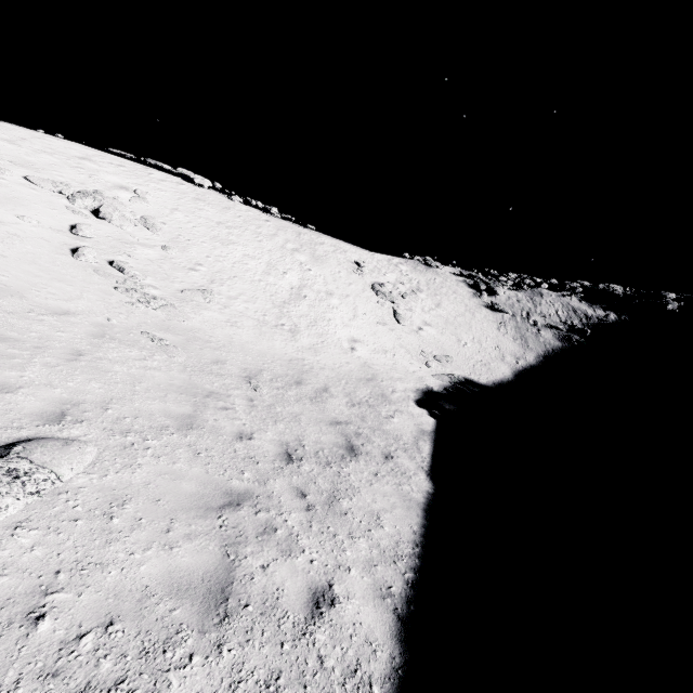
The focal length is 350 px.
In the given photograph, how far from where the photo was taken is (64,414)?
18.8ft

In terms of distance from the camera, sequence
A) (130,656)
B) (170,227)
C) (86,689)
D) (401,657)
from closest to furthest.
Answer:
(86,689) < (130,656) < (401,657) < (170,227)

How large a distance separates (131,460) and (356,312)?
20506 millimetres

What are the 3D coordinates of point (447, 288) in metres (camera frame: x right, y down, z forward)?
(10.31, -5.90, 35.28)

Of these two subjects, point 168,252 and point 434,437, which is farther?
point 168,252

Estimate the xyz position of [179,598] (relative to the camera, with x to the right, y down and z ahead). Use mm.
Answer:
(-1646, 2476, 3408)

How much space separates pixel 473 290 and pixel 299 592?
119 feet

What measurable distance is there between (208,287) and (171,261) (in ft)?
7.42

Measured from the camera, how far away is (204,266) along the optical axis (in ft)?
61.9

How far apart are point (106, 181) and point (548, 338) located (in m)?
34.4

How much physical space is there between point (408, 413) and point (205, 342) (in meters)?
8.39

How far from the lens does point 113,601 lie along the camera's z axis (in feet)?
10.3

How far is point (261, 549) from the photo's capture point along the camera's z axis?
177 inches

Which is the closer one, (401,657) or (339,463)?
(401,657)

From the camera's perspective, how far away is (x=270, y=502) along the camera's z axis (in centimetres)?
565

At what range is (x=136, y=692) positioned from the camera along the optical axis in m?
2.54

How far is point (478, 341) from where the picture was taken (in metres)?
27.8

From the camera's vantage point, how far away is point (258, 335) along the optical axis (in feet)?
50.4

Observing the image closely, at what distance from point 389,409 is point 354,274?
61.5 feet

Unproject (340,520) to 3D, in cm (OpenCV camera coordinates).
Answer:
(-10, 296, 591)

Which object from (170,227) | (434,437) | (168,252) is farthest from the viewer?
(170,227)

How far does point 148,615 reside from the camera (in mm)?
3133

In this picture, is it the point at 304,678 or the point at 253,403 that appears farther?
the point at 253,403
